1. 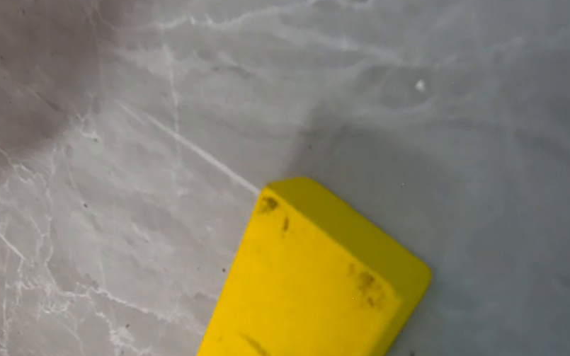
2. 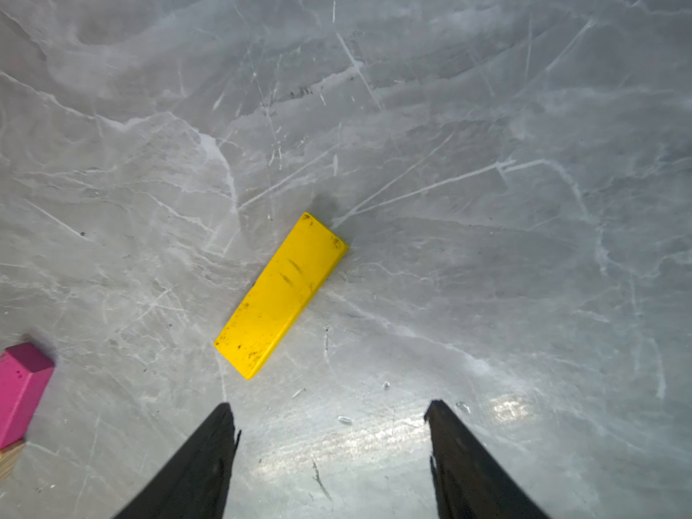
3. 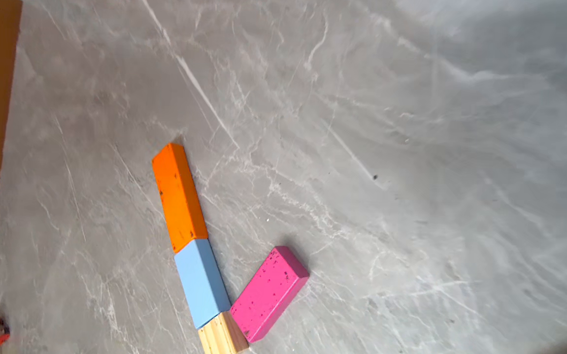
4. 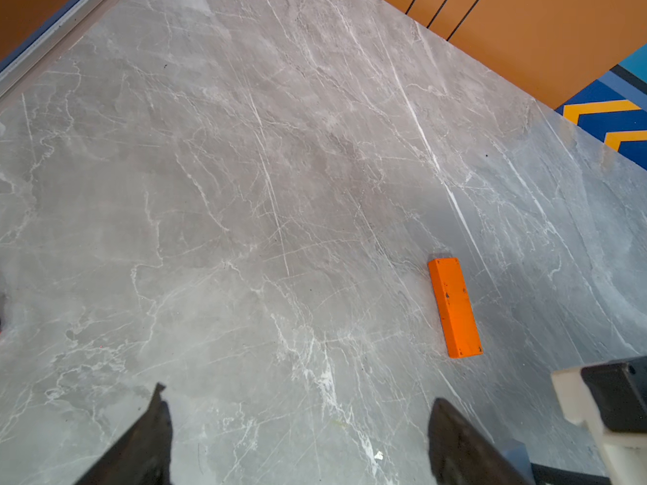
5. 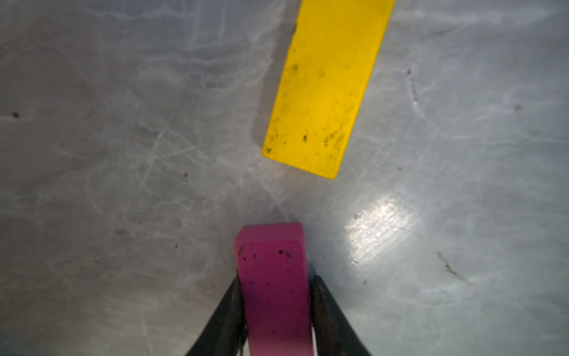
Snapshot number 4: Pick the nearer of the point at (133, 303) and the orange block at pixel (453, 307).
the point at (133, 303)

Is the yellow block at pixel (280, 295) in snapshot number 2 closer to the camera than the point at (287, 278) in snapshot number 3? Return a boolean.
true

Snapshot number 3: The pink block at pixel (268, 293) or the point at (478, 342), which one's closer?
the point at (478, 342)

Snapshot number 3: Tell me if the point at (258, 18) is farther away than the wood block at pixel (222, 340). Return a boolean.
true

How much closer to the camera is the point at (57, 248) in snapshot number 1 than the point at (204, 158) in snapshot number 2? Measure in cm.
3.5 centimetres

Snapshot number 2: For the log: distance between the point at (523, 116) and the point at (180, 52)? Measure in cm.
around 21.0 centimetres

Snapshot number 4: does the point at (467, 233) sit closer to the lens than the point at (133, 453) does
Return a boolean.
false

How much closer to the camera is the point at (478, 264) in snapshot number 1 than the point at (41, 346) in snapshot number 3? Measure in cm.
35.5 centimetres

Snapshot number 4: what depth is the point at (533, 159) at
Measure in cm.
around 46.6 centimetres

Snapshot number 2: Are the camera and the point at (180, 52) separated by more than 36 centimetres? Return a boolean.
false

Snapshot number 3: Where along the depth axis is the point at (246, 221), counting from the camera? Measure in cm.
around 26.6 centimetres

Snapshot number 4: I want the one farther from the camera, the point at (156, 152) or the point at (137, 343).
the point at (156, 152)

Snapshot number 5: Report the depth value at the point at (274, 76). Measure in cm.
around 8.5 centimetres

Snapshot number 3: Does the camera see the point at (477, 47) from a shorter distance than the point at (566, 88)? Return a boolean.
false

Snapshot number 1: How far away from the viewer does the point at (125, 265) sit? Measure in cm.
around 12.7 centimetres

